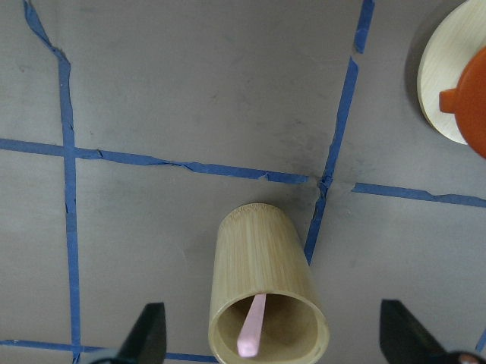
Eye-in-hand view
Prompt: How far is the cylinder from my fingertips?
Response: Approx. 9.5 cm.

